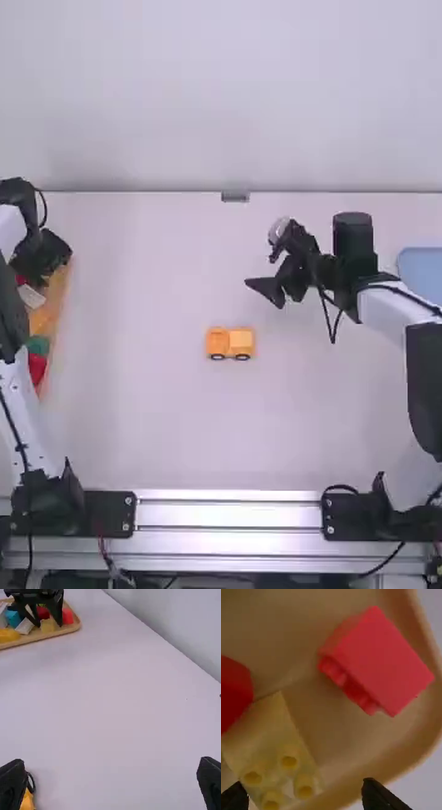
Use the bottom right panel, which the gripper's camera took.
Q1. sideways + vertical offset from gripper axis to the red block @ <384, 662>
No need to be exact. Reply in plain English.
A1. Correction is 2 centimetres right and 6 centimetres up.

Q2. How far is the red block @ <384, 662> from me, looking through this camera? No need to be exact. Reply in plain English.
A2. It's roughly 6 centimetres from the lens.

